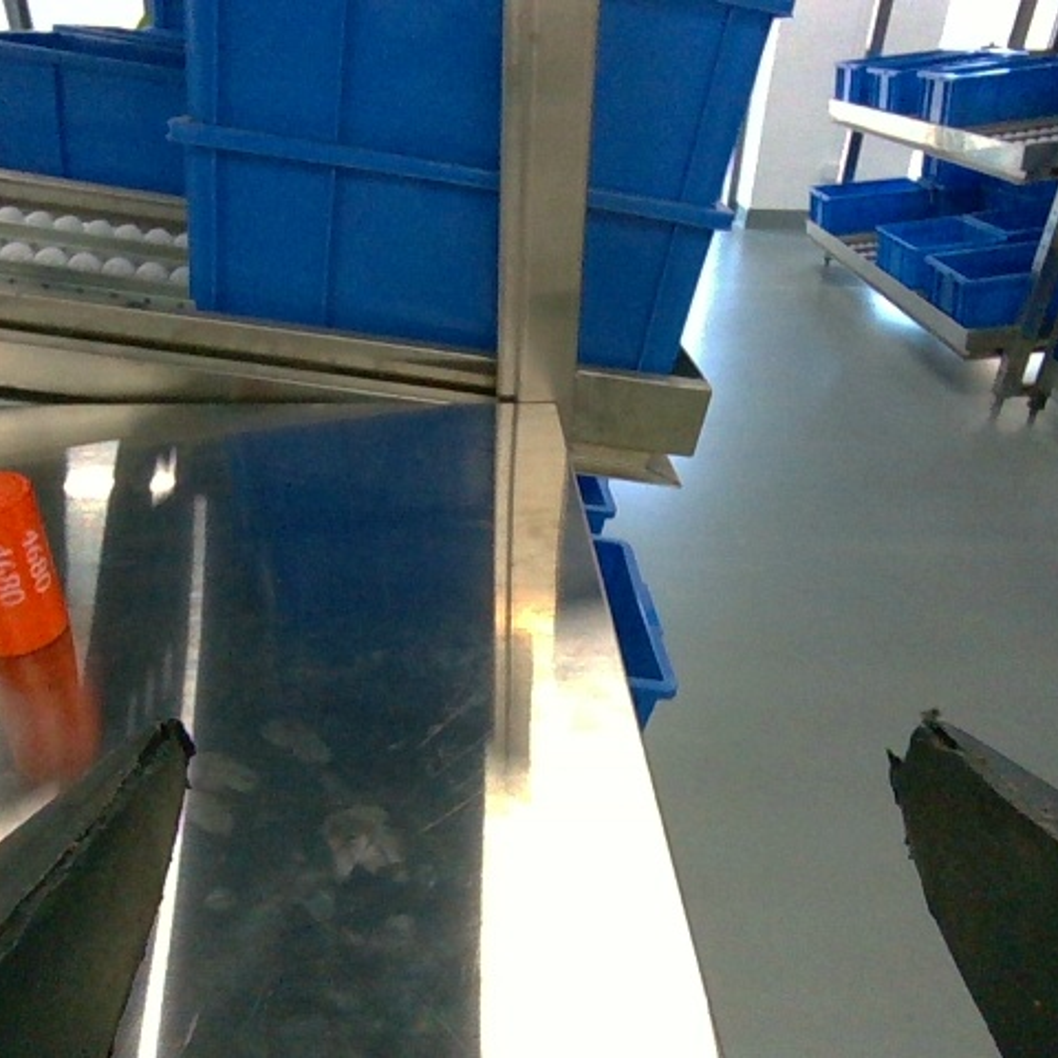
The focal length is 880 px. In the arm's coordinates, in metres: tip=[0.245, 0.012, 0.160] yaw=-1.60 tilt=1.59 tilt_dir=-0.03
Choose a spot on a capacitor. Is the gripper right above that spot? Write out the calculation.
Capacitor: pixel (1, 563)
Where the gripper would land: below the picture
Offset right in the picture: about -0.231 m
Offset up in the picture: about 0.283 m
Picture right, in the arm's axes = (cos(yaw), sin(yaw)) = (cos(-1.60), sin(-1.60)) = (-0.029, -1.000)
Picture up, in the arm's axes = (-sin(yaw), cos(yaw)) = (1.000, -0.029)
Move = offset right * picture right + offset up * picture up = -0.231 * (-0.029, -1.000) + 0.283 * (1.000, -0.029) = (0.290, 0.223) m
Goal = tip + move = (0.245, 0.012) + (0.290, 0.223) = (0.535, 0.235) m
Distance to move = sqrt(0.290^2 + 0.223^2) = 0.366 m
Lined up (within 0.02 m)? 0.366 >= 0.02, so no
